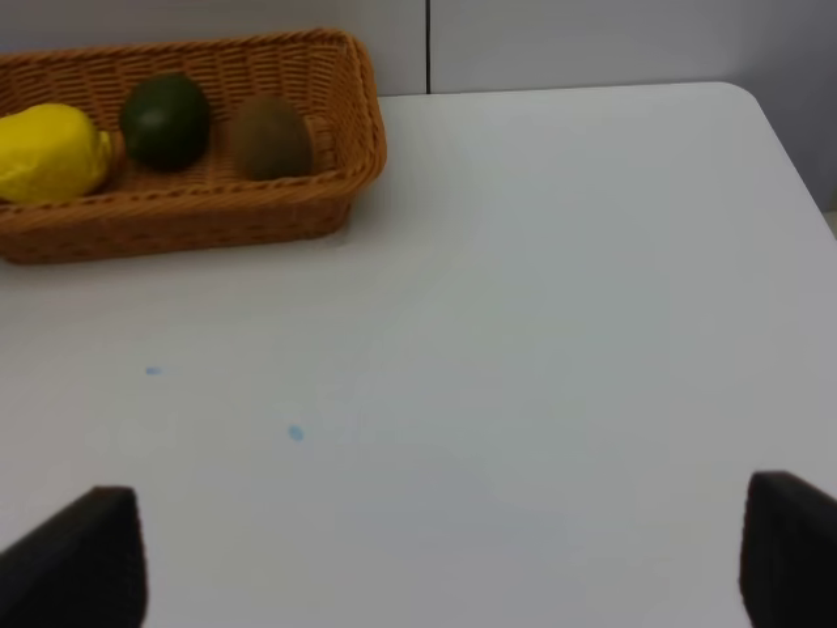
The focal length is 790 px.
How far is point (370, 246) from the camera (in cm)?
55.5
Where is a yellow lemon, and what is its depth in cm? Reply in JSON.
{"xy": [54, 149], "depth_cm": 51.9}
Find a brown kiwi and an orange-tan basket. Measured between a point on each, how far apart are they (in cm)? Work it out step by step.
Brown kiwi: at (268, 134), depth ~ 53.3 cm
Orange-tan basket: at (199, 208), depth ~ 48.4 cm
Offset across the image ~ 6.6 cm
Depth offset = 53.3 - 48.4 = 4.9 cm
Total distance = sqrt(offset across the image**2 + depth offset**2) = sqrt(6.6**2 + 4.9**2) = 8.2 cm
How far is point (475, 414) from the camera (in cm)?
45.8
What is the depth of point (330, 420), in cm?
45.5
